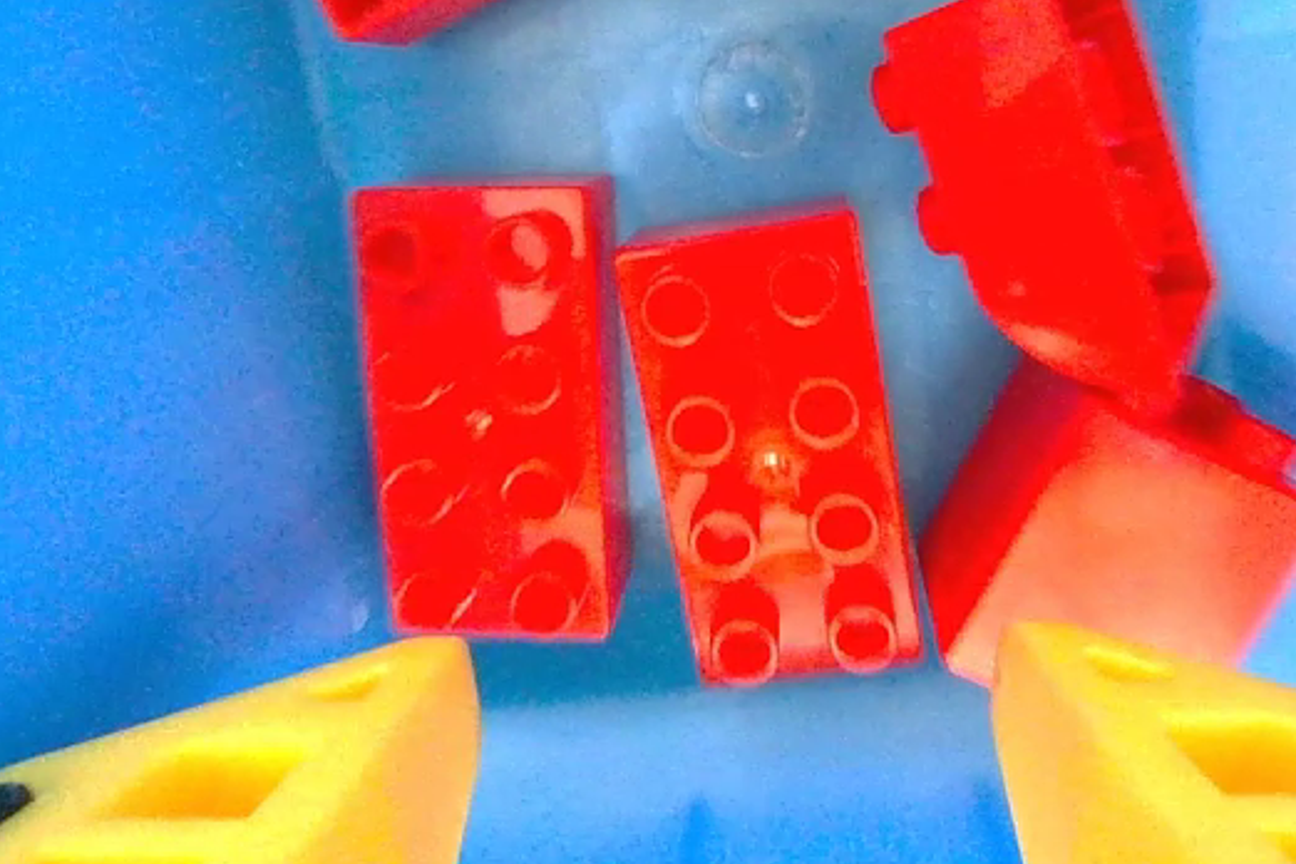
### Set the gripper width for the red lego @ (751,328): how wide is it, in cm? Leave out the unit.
3.0

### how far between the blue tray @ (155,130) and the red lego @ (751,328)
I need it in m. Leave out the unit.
0.076

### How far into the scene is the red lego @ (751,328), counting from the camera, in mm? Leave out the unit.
125

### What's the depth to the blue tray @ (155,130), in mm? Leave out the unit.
115

